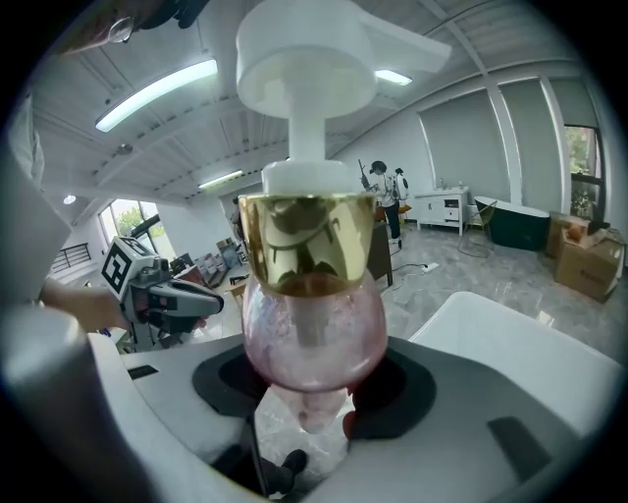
**Is it the spot at (208,214) or the spot at (383,128) that's closer to the camera?**
The spot at (383,128)

**Guess how far the spot at (240,134) is from the lens. Round it.**
2.3 m

**Work out how far the spot at (215,235) is from the camera's viewpoint. Round it.**
4.6 m

**How far is the spot at (397,244) from me, looking through this camera? Round it.**
2.8 m

**Determine the distance from the spot at (383,128) to the spot at (444,337). Round it.**
4.8 m

**How much further from the lens than the spot at (444,337) is the spot at (411,163)? Round it.**
2.6 m

